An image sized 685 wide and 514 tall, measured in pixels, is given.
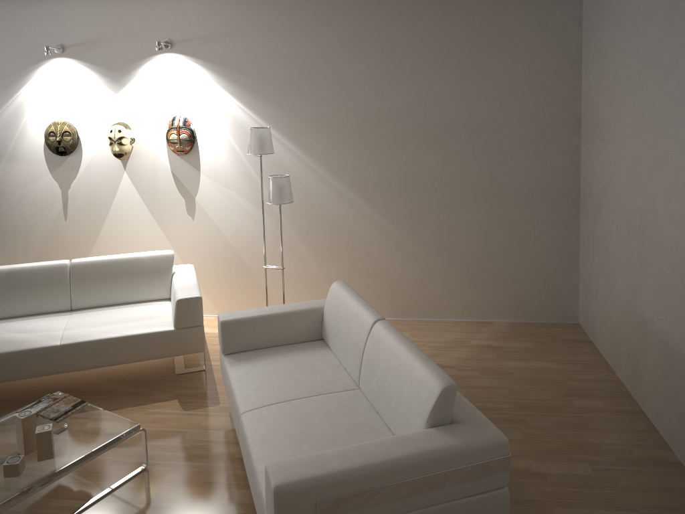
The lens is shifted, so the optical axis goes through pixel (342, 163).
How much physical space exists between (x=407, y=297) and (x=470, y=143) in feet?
4.55

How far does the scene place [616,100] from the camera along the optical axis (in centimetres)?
378

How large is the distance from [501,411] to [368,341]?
1124mm

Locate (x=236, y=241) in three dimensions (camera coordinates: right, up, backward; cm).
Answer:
(-91, -68, -505)

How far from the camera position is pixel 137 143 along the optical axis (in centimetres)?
506

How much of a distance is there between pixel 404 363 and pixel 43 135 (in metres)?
4.08

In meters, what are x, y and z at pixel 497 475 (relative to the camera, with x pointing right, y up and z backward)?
(0.58, -1.16, -2.18)

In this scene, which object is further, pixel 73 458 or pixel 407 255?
pixel 407 255

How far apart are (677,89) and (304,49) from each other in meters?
2.79

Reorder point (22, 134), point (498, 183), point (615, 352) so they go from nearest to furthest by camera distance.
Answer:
point (615, 352), point (498, 183), point (22, 134)

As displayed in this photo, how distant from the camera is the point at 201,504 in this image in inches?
106

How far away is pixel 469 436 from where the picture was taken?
7.16ft

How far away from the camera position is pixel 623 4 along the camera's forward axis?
362 cm

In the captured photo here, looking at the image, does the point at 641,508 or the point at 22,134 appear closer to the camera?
the point at 641,508

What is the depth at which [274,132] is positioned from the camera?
4901 mm

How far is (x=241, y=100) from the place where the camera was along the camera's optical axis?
16.1ft

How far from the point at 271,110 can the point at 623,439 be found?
10.9 feet

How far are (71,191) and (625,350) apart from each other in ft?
14.9

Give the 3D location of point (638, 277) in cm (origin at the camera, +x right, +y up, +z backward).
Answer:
(174, -67, -345)

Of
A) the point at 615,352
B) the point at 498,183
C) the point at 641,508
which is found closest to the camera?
the point at 641,508

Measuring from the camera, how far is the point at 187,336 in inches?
153

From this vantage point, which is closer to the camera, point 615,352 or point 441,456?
point 441,456

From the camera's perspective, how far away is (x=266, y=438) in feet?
8.33
